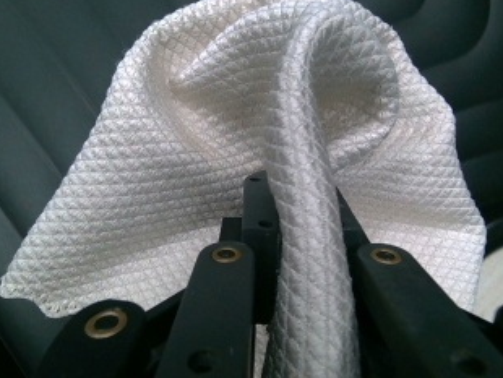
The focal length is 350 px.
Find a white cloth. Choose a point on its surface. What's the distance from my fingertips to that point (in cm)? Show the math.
Where the fingertips would meet: pixel (285, 206), depth ≈ 11.4 cm
White cloth: pixel (253, 125), depth ≈ 13.9 cm
Forward = object depth − fingertip depth = 13.9 − 11.4 = 2.5 cm
Right of the fingertips ≈ -1.0 cm
Down from the fingertips ≈ -3.0 cm
Distance = √(forward² + right² + down²) = √(2.5² + (-1.0)² + (-3.0)²) = 4.0 cm
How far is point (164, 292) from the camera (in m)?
0.15
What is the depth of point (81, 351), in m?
0.05
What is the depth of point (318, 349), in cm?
6.5
